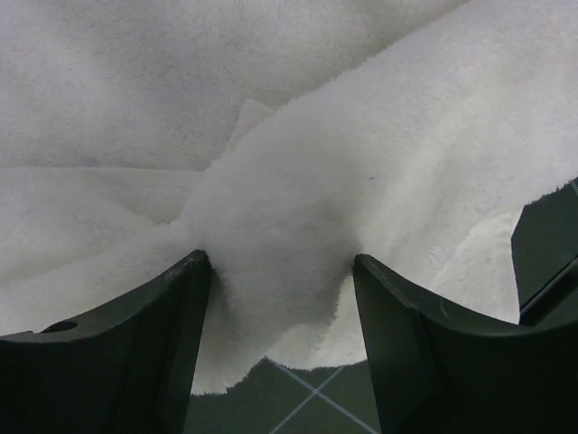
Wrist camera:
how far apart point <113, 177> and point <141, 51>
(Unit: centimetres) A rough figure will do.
about 5 centimetres
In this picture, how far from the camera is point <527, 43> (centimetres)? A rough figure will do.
about 15 centimetres
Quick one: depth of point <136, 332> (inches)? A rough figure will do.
about 3 inches
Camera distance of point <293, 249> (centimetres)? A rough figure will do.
about 15 centimetres
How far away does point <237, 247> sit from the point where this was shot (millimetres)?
about 151 millimetres
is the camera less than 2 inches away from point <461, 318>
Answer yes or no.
no
